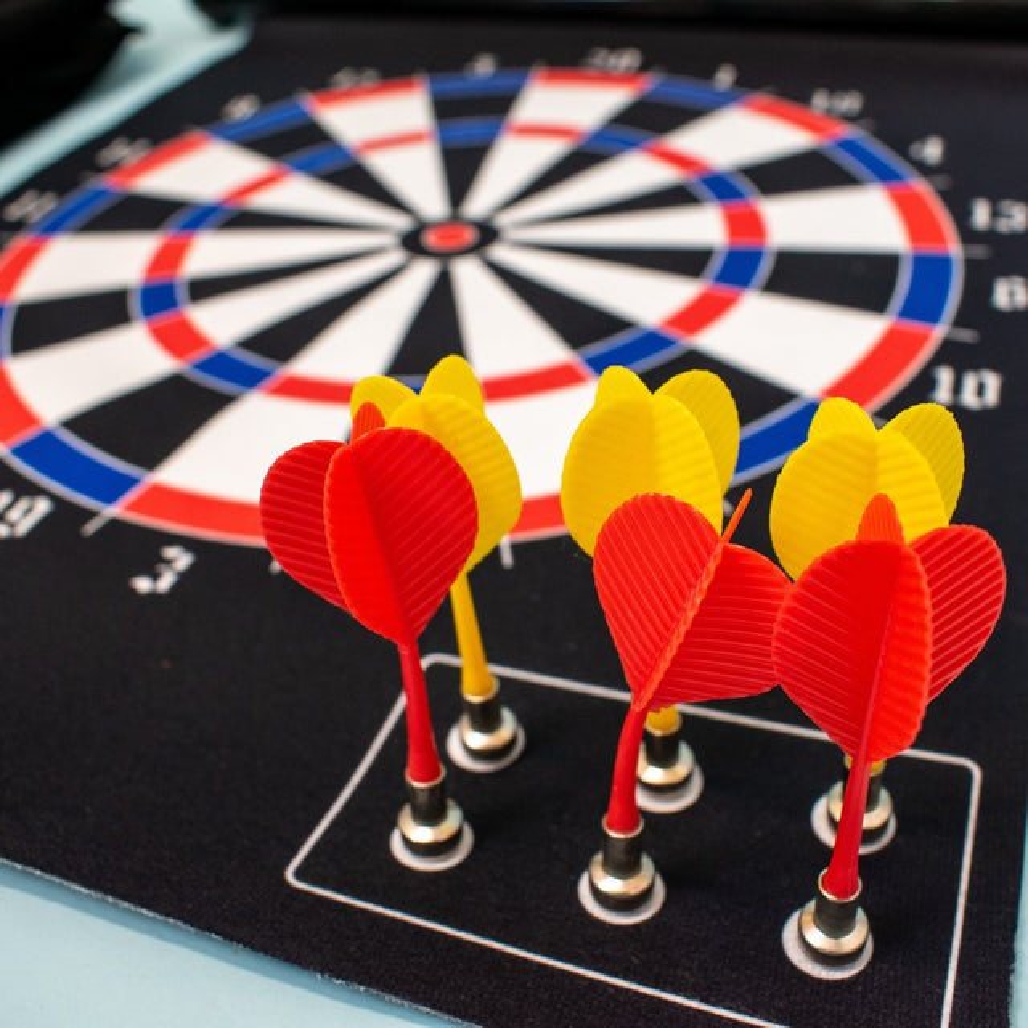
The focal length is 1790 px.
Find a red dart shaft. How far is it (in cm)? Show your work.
Position in the image: (850, 832)
Edges: (839, 898), (861, 754)
Apparent size = sqrt((861 - 839)**2 + (898 - 754)**2) = 146 px
Real size ~ 2.9 cm
Depth = focal length * real size / apparent size = 1790 * 2.9 / 146 = 35.6 cm
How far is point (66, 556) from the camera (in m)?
0.523
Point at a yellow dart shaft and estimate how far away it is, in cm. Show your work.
Position in the image: (469, 641)
Edges: (458, 575), (479, 694)
Apparent size = sqrt((479 - 458)**2 + (694 - 575)**2) = 121 px
Real size ~ 2.7 cm
Depth = focal length * real size / apparent size = 1790 * 2.7 / 121 = 39.9 cm
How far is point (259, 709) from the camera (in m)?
0.459
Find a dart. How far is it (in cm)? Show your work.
Position in the image: (874, 681)
Edges: (807, 970), (893, 503)
Apparent size = sqrt((893 - 807)**2 + (970 - 503)**2) = 475 px
Real size ~ 8.5 cm
Depth = focal length * real size / apparent size = 1790 * 8.5 / 475 = 32.0 cm
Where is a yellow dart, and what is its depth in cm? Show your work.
Position in the image: (654, 463)
Edges: (641, 379), (660, 810)
Apparent size = sqrt((660 - 641)**2 + (810 - 379)**2) = 431 px
Real size ~ 8.8 cm
Depth = focal length * real size / apparent size = 1790 * 8.8 / 431 = 36.5 cm
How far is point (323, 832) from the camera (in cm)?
41.9
